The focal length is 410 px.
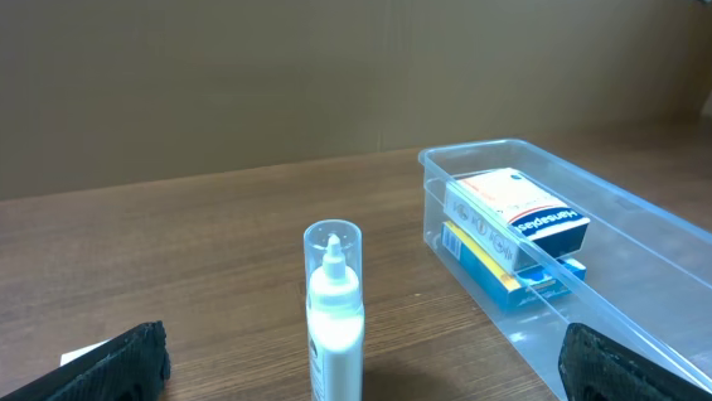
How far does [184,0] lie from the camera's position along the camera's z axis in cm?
48.9

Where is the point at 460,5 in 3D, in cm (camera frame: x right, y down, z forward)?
(15.5, -28.9, 59.9)

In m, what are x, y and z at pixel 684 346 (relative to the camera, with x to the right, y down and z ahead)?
(0.259, 0.115, 0.312)

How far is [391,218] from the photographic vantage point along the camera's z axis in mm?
488

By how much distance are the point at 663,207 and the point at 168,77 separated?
658mm

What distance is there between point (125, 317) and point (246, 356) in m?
0.119

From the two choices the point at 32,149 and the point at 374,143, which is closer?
the point at 32,149

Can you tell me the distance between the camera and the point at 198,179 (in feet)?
1.903

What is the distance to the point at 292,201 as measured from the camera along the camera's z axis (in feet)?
1.723

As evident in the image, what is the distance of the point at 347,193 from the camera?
0.543 m

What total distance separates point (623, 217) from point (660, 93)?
0.686 metres

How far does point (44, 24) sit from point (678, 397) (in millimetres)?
603

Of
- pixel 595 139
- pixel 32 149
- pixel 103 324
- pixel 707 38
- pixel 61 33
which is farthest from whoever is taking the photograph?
pixel 707 38

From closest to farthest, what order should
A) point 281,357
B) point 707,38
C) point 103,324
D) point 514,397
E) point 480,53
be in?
point 514,397 → point 281,357 → point 103,324 → point 480,53 → point 707,38

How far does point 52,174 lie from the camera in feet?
1.747

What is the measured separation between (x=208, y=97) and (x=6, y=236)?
27.4cm

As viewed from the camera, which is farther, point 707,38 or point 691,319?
point 707,38

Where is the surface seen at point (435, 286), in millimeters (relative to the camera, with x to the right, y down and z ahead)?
(75, 81, 383)

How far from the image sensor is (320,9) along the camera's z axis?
0.542m

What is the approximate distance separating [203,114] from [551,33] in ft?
1.870

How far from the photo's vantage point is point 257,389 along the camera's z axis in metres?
0.288

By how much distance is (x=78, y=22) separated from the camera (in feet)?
1.531
